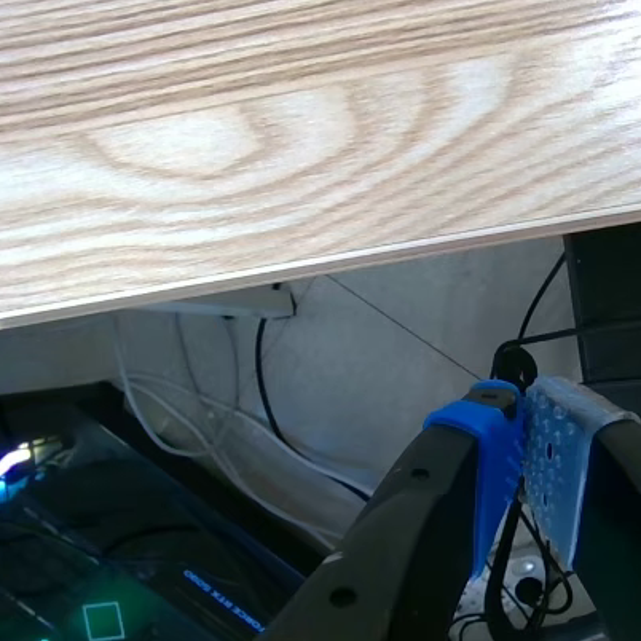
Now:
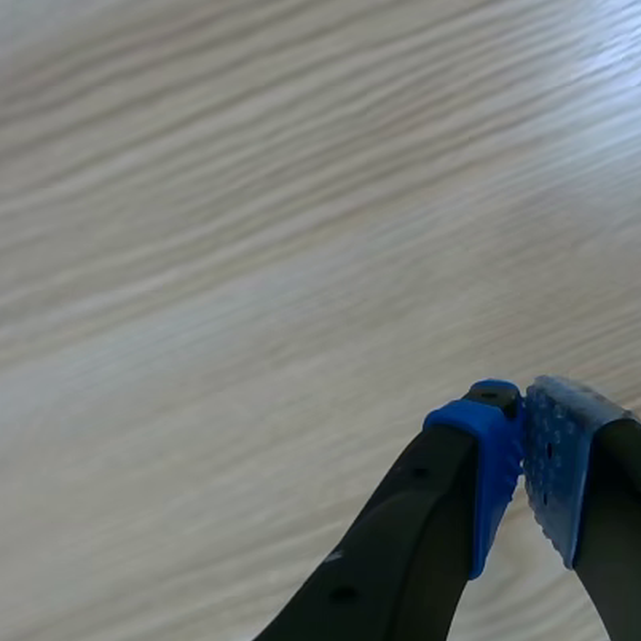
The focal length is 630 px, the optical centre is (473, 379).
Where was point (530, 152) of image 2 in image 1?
out of view
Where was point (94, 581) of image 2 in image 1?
out of view
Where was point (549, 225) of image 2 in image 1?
out of view
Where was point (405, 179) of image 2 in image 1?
out of view
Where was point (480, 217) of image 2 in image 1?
out of view
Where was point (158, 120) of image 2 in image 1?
out of view
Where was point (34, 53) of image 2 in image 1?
out of view
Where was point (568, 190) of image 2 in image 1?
out of view
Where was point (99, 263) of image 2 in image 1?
out of view
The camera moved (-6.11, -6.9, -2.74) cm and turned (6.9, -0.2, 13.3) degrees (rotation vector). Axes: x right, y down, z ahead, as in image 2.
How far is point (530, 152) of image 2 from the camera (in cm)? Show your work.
Same point in image 1: out of view, so can't triangulate
Depth by eye ≈ 16.0 cm
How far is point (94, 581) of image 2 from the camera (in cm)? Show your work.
Same point in image 1: out of view, so can't triangulate
Depth by eye ≈ 16.5 cm
